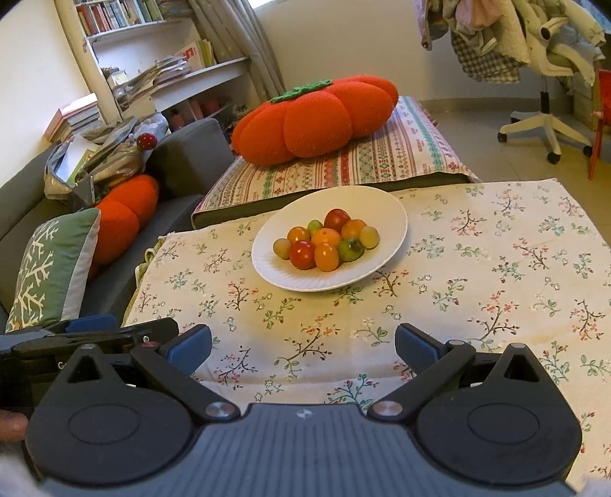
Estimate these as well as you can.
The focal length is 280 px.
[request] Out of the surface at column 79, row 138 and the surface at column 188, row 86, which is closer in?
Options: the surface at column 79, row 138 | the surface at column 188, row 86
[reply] the surface at column 79, row 138
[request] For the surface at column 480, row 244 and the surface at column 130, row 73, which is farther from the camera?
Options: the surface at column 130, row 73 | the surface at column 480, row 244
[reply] the surface at column 130, row 73
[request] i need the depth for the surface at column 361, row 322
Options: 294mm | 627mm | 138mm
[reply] 294mm
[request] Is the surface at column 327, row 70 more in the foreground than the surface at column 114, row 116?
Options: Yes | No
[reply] No
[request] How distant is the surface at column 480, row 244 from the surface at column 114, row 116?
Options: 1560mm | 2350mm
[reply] 1560mm
